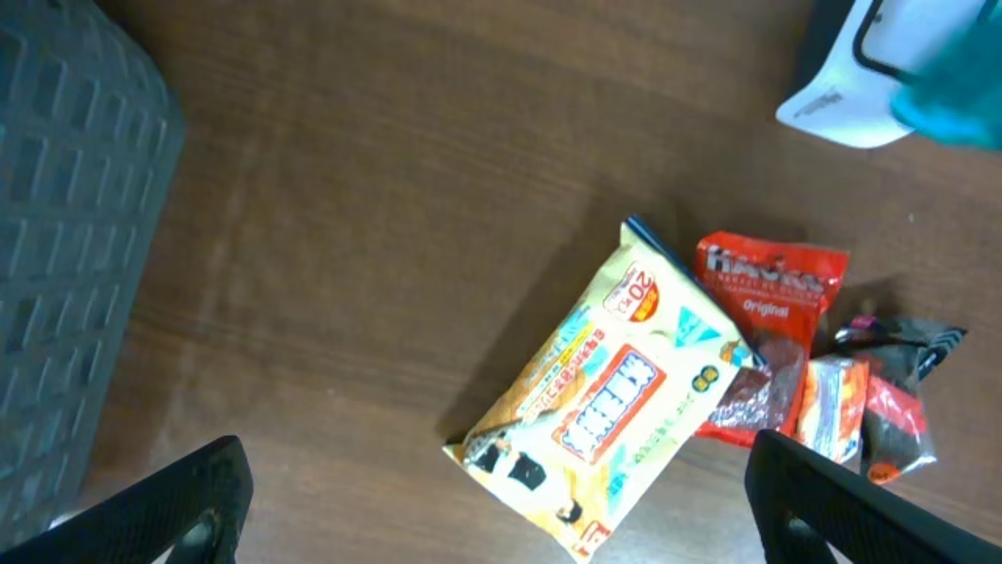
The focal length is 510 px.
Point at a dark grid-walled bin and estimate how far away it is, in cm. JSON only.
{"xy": [91, 124], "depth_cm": 23.9}
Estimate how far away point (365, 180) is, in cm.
36.6
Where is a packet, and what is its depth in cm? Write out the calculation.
Location: (569, 448)
Endpoints: (513, 508), (696, 283)
Size in the image = sqrt((696 - 513)**2 + (508 - 283)**2) = 290 px
Physical size ~ 19.8 cm
Depth = focal length * physical size / size in the image = 510 * 19.8 / 290 = 34.8 cm
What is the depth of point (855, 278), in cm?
40.1
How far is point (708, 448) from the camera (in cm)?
39.4
